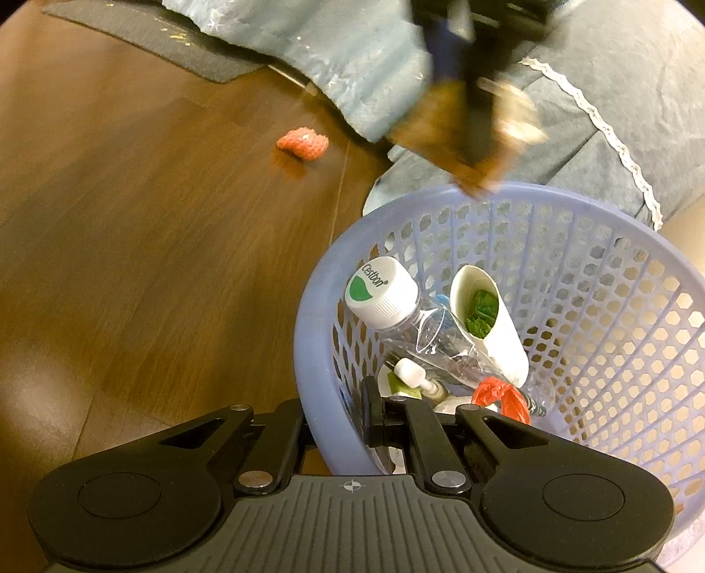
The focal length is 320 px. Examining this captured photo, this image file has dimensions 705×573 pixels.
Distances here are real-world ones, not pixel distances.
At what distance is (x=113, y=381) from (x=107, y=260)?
86mm

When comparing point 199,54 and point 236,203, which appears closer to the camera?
point 236,203

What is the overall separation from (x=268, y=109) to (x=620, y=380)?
0.573 meters

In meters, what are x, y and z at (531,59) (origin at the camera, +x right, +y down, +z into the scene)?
(0.281, -0.372, 0.344)

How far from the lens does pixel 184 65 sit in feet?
1.299

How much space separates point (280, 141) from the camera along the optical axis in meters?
0.407

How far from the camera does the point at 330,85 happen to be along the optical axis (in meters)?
0.665

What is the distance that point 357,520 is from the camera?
0.143ft

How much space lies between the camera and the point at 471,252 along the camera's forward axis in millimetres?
191

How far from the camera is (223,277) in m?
0.241

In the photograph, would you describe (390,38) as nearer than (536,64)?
No

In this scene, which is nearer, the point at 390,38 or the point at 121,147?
the point at 121,147

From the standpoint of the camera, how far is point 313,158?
0.439 meters

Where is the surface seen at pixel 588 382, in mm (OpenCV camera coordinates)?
(178, 61, 191)

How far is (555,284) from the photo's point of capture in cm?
19.3

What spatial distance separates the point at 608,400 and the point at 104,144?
475 mm

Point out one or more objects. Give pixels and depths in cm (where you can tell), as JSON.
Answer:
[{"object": "brown wooden floor", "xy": [132, 265], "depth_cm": 19.1}, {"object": "clear plastic bottle", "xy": [414, 326]}, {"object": "red plastic scrap", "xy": [502, 397]}, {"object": "white paper cup", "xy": [489, 326]}]

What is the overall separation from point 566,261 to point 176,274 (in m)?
0.271
